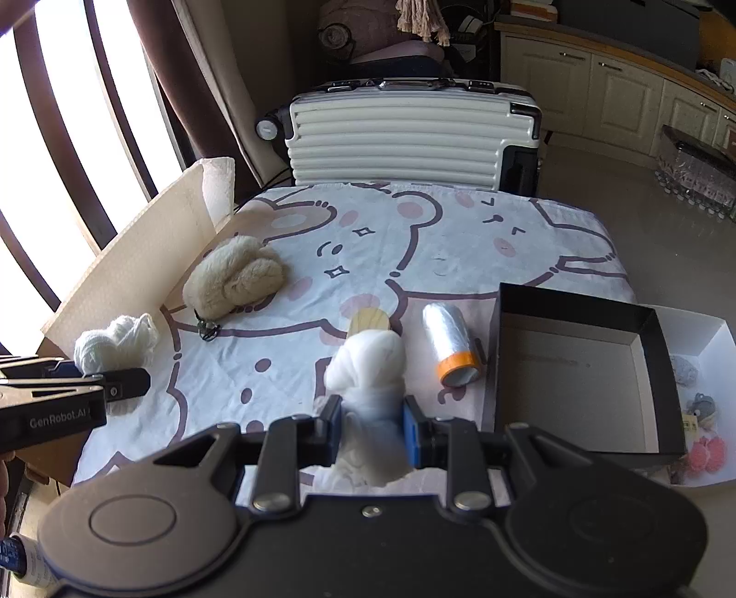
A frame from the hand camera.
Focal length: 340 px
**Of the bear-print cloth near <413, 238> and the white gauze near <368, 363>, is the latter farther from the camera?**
no

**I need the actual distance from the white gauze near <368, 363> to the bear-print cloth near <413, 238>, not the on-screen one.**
approximately 41.6 cm

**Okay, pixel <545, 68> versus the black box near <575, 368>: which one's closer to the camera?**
the black box near <575, 368>

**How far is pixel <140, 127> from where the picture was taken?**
approximately 50.2 cm

